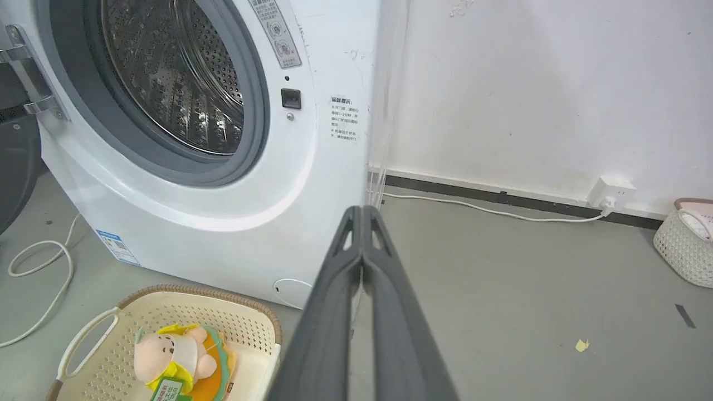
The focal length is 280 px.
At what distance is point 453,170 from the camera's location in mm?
883

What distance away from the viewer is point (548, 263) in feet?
2.403

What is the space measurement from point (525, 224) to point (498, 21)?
580 millimetres

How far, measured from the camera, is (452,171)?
0.886 metres

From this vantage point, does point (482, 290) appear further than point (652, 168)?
No

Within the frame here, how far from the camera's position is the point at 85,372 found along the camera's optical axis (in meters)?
0.395

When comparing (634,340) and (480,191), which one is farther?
(480,191)

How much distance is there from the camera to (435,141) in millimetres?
840

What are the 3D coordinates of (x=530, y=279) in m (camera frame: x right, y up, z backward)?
(0.461, -0.216, -0.697)

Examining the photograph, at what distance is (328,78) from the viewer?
0.273 m

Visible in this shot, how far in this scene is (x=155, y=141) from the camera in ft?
1.619

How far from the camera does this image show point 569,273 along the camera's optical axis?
0.709 m

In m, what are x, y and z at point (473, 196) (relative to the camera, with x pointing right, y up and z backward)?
(0.401, 0.001, -0.909)

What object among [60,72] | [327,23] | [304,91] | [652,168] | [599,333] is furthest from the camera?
[652,168]

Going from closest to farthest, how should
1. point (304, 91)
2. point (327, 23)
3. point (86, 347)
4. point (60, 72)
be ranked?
point (327, 23), point (304, 91), point (60, 72), point (86, 347)

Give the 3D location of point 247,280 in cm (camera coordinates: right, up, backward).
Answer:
(-22.2, -17.6, -56.4)

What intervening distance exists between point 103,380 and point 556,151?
1.141 m

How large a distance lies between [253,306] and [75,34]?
48.0 centimetres

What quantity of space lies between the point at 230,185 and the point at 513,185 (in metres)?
0.831

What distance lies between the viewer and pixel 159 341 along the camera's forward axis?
0.414m

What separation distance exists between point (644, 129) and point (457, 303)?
2.263ft

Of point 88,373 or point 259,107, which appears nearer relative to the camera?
point 259,107

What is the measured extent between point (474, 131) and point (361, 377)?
69.5 cm
